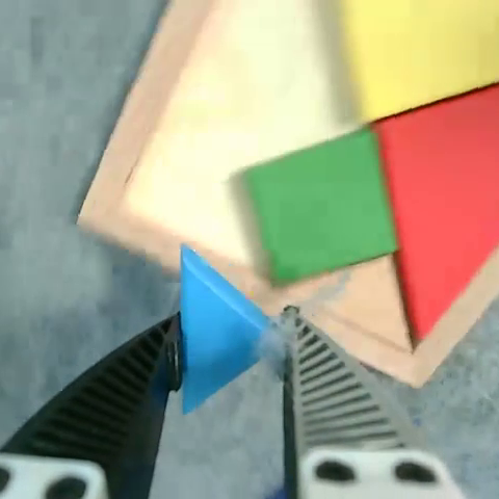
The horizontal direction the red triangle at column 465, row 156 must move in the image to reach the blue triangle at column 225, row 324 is left.
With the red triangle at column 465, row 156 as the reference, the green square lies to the left in the picture.
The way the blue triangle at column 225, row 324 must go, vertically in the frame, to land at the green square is up.
